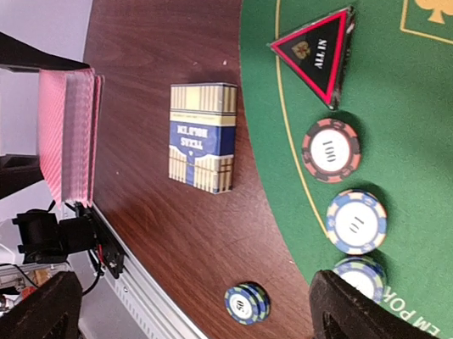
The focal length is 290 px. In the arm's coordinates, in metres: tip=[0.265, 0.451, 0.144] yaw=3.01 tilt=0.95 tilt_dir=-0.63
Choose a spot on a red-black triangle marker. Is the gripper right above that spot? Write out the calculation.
Red-black triangle marker: at (315, 50)
Spot straight below the gripper: (333, 220)
Offset right in the image ≈ -0.008 m
Offset up in the image ≈ 0.109 m
Image right, in the arm's axes = (cos(yaw), sin(yaw)) = (cos(3.01), sin(3.01)) = (-0.991, 0.131)
Image up, in the arm's axes = (-sin(yaw), cos(yaw)) = (-0.131, -0.991)
Move = offset right · image right + offset up · image up = -0.008 · (-0.991, 0.131) + 0.109 · (-0.131, -0.991) = (-0.006, -0.109) m
New position = tip + move = (0.265, 0.451) + (-0.006, -0.109) = (0.259, 0.342) m
Length of the move = √((-0.006)² + (-0.109)²) = 0.109 m
Lined up (within 0.02 m)? 0.109 ≥ 0.02, so no
